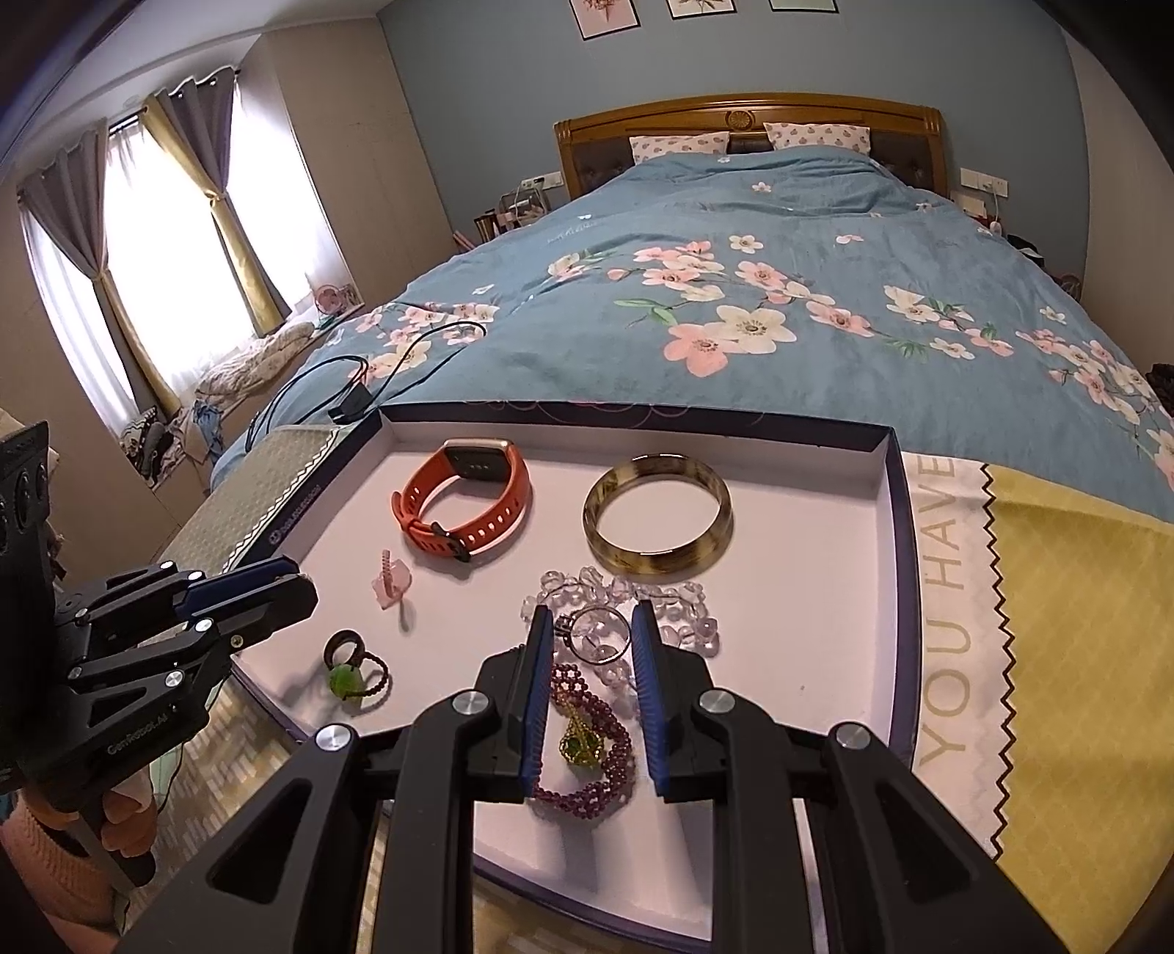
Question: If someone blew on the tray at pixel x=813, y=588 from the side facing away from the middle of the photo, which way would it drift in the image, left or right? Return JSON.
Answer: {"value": "left"}

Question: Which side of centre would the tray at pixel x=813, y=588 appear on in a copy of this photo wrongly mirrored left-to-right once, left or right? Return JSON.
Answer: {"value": "left"}

